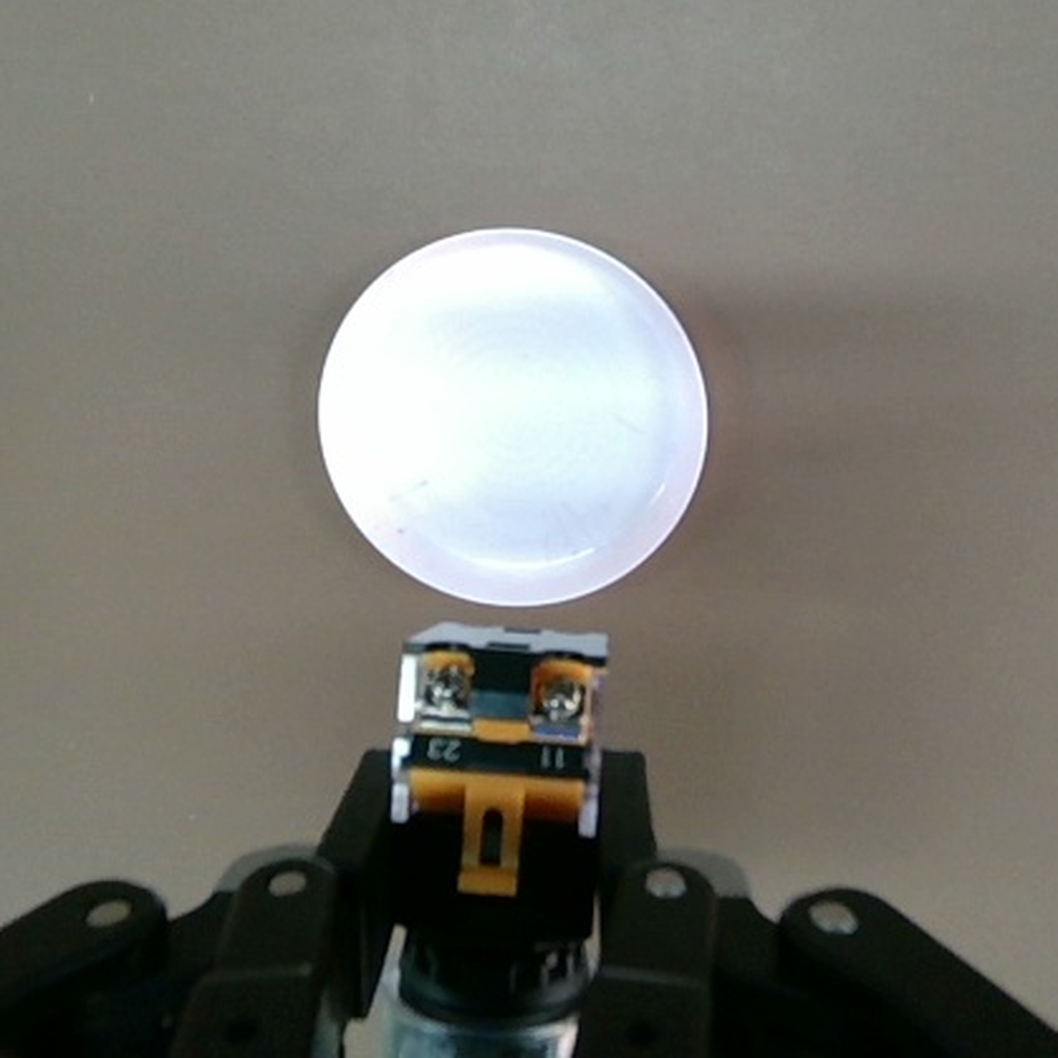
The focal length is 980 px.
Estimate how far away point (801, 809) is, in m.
0.536
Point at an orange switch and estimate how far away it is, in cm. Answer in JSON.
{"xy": [498, 758], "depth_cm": 13.4}
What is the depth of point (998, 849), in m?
0.538
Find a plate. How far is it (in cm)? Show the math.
Pixel: (513, 415)
Endpoints: (319, 419), (708, 419)
Apparent span = 708 - 319 = 389 px
Real span ≈ 18.7 cm
Depth = focal length × real span / apparent span = 980 × 18.7 / 389 = 47.1 cm
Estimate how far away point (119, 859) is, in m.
0.568
